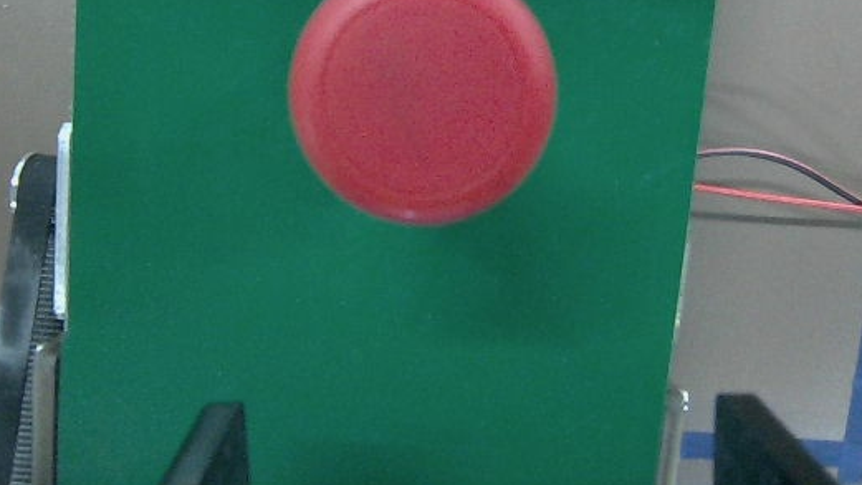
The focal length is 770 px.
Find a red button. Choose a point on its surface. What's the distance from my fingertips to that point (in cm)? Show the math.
Where the fingertips would meet: pixel (475, 414), depth ≈ 16.0 cm
Red button: pixel (424, 67), depth ≈ 14.7 cm
Ahead = object depth - fingertip depth = 14.7 - 16.0 = -1.3 cm
Right of the fingertips ≈ -1.1 cm
Down from the fingertips ≈ -7.1 cm
Distance = √(ahead² + right² + down²) = √((-1.3)² + (-1.1)² + (-7.1)²) = 7.3 cm
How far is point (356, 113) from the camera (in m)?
0.148
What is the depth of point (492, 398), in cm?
18.9
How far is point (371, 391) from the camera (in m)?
0.189
